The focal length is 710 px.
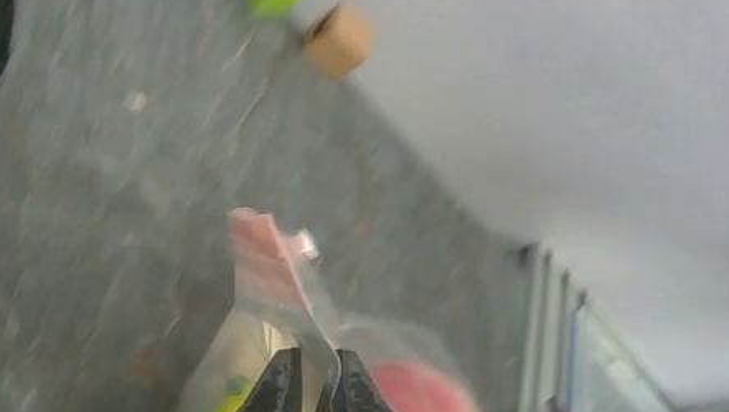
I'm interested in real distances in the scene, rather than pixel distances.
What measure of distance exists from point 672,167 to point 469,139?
14.7cm

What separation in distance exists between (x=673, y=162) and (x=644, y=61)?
0.089 meters

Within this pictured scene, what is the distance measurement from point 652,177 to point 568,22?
14.4 cm

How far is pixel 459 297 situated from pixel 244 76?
0.686 ft

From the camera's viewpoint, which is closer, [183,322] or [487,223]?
[183,322]

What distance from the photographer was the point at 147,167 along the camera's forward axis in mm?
329

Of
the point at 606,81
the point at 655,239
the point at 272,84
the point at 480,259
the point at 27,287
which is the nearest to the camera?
the point at 27,287

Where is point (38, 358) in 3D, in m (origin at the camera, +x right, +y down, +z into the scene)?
(-0.122, 0.057, 0.256)

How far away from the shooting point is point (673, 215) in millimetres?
563

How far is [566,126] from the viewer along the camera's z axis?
1.720 feet

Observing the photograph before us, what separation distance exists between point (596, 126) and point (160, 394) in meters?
0.365

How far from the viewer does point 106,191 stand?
30.5 cm

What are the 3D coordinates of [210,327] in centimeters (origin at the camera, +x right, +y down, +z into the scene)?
(-7.1, 5.6, 32.2)

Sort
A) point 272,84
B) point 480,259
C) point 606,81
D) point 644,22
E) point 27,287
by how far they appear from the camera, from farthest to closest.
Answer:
point 480,259, point 606,81, point 644,22, point 272,84, point 27,287

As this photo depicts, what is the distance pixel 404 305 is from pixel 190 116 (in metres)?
0.176

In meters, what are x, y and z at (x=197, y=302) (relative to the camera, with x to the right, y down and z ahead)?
(-0.077, 0.044, 0.321)

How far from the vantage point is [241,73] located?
0.403 meters

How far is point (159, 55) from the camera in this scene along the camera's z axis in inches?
14.19

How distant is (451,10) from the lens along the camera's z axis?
480 millimetres

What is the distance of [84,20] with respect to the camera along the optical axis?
0.333m

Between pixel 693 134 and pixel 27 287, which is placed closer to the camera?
pixel 27 287

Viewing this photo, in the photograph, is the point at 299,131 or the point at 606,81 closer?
the point at 299,131

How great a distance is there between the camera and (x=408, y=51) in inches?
19.72
